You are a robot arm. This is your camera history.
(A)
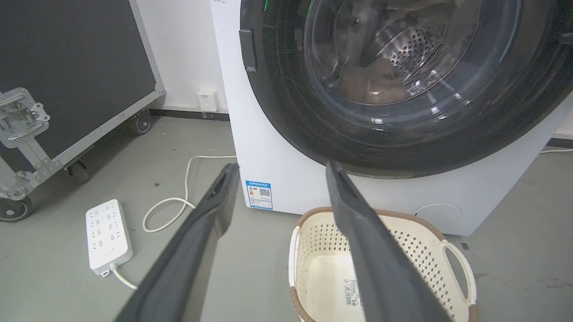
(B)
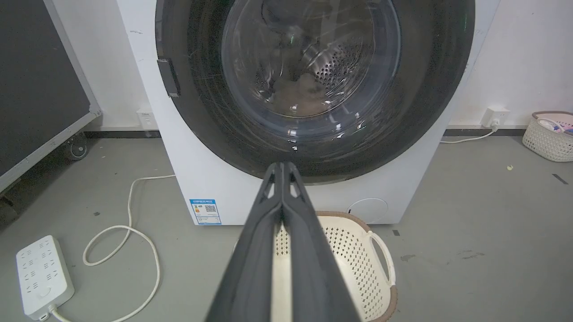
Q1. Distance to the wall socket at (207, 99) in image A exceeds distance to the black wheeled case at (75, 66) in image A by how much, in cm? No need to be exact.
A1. Around 40 centimetres deeper.

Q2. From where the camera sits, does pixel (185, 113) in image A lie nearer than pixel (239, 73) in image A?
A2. nope

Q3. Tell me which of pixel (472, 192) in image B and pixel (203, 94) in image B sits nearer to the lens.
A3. Should be pixel (203, 94) in image B.

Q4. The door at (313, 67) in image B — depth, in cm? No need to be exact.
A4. About 42 centimetres.

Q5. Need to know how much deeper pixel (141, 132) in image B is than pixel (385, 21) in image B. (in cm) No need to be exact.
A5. It's 74 centimetres deeper.

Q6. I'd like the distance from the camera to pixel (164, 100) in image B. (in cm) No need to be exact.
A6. Its depth is about 41 centimetres.

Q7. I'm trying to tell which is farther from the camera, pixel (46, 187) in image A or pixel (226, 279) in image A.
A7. The more distant is pixel (46, 187) in image A.

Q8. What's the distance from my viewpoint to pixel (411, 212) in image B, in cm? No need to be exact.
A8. 72 centimetres or so.

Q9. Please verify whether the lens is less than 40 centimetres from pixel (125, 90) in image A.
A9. nope

